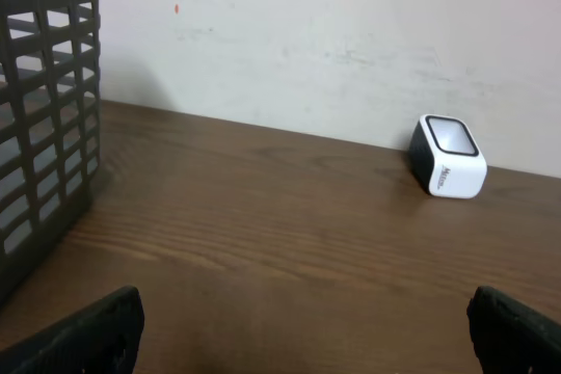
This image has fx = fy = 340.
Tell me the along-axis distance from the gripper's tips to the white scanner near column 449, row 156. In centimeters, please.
About 37.8 centimeters
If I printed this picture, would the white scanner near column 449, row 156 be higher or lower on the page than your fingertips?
Higher
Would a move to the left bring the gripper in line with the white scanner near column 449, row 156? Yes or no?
No
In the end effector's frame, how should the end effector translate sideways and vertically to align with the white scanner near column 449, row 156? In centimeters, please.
Right 20.5 centimeters, then down 9.8 centimeters
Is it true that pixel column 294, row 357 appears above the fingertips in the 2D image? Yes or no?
No
